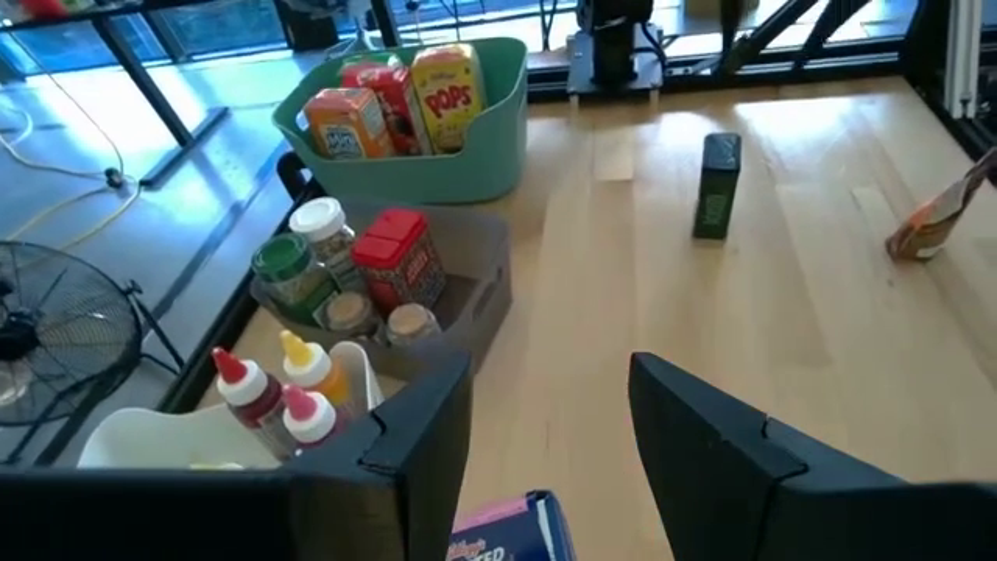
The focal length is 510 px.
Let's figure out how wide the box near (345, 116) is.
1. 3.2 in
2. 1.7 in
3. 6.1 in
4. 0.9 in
1
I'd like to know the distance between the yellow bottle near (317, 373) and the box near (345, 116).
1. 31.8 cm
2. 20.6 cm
1
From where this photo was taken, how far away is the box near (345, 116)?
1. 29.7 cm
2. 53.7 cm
2
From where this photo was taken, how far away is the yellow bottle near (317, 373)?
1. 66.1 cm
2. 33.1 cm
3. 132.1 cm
2
